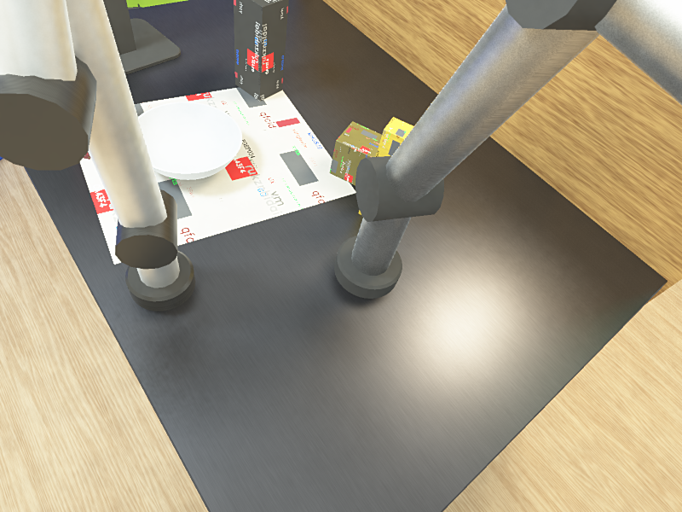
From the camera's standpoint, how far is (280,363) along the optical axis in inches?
24.07

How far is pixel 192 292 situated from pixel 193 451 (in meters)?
0.217

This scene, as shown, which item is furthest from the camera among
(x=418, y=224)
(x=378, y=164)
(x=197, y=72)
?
(x=197, y=72)

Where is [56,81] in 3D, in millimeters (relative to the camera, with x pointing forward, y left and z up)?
(310, 197, 121)

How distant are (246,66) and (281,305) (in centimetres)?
52.1

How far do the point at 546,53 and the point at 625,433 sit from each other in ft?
4.719

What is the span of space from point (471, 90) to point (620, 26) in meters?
0.120

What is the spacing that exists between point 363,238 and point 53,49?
1.364 ft

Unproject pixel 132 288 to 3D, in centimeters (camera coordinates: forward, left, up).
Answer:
(60.2, 28.1, -4.3)

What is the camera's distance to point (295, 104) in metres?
0.953

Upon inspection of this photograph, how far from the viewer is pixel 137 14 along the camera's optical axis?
3.448ft

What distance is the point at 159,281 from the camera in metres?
0.597

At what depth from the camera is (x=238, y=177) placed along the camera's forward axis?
2.625 feet

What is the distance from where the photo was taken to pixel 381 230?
598 mm

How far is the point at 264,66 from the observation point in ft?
2.896

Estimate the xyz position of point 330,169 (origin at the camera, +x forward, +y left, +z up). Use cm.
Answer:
(83.8, 2.0, 16.2)

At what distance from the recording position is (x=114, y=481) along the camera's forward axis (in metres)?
1.055

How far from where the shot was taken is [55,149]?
0.328m

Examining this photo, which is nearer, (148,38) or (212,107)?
(212,107)

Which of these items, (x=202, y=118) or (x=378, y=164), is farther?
(x=202, y=118)

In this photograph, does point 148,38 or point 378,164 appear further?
point 148,38

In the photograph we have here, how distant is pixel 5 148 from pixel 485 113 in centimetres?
36.2

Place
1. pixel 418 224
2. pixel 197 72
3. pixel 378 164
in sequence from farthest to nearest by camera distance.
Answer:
1. pixel 197 72
2. pixel 418 224
3. pixel 378 164
